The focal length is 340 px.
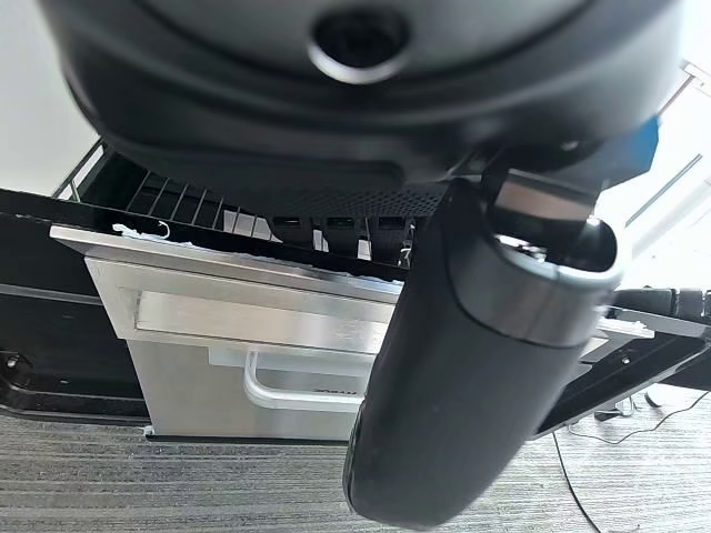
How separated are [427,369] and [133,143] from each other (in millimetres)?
65

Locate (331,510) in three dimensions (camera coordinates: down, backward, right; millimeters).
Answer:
(403, -590, -69)

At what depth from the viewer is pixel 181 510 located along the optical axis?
525 millimetres

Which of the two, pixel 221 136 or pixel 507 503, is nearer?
pixel 221 136

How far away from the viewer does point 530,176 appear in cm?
5.5

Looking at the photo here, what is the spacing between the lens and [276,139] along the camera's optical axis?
51mm

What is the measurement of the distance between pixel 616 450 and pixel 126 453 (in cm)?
109.6

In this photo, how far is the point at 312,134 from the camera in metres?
0.051

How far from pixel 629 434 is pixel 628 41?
118.9cm

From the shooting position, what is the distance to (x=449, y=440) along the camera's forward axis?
7.3 cm

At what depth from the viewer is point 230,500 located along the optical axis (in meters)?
0.553

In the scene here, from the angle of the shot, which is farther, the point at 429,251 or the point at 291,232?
the point at 291,232

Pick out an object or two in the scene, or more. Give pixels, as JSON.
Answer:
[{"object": "silver handled panel", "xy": [239, 333]}]

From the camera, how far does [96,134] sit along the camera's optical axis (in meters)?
0.385

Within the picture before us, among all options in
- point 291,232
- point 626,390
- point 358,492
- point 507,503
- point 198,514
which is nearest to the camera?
point 358,492

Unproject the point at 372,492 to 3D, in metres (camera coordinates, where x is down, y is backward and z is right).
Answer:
(0.056, -0.089, 0.000)

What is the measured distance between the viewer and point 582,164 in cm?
5.5
